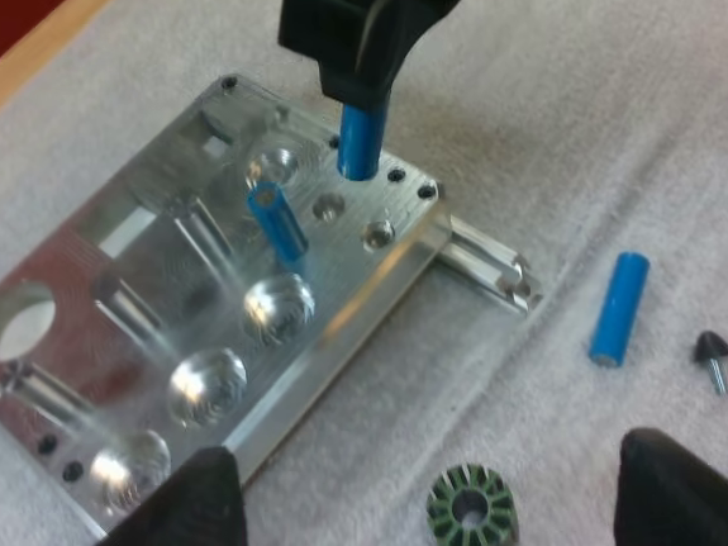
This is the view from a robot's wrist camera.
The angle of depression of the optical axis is 57°.
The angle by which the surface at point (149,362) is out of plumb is 89°.
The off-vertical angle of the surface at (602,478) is 90°.
